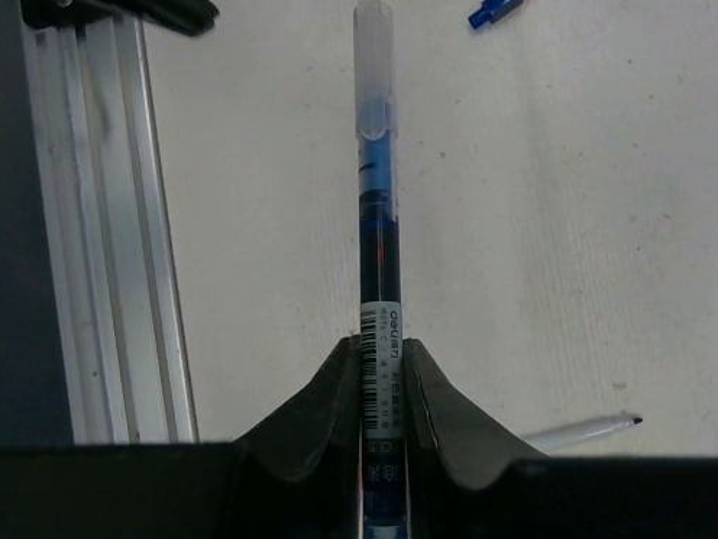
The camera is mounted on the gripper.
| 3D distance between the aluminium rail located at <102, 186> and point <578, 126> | 12 inches |
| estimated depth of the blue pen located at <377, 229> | 5 inches |
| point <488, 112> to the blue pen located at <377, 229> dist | 9 inches |
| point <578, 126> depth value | 13 inches |
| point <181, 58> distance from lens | 15 inches |
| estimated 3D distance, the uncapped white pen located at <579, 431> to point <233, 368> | 9 inches |
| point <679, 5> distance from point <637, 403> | 9 inches |
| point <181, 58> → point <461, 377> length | 11 inches |
